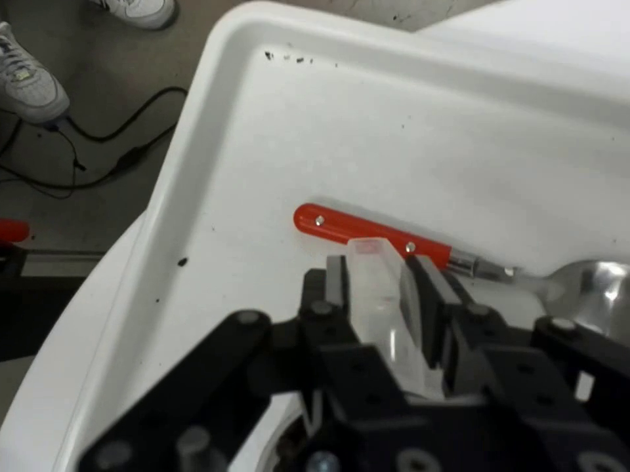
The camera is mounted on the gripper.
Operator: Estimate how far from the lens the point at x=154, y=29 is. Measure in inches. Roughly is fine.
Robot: 44 inches.
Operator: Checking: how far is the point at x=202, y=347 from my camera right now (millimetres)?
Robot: 107 millimetres.
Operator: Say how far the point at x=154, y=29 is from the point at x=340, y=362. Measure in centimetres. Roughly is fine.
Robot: 121 centimetres.
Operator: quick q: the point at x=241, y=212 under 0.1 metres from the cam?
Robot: No.
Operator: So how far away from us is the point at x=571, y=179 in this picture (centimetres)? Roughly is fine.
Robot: 25 centimetres.
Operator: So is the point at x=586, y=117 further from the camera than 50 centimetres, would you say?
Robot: No.
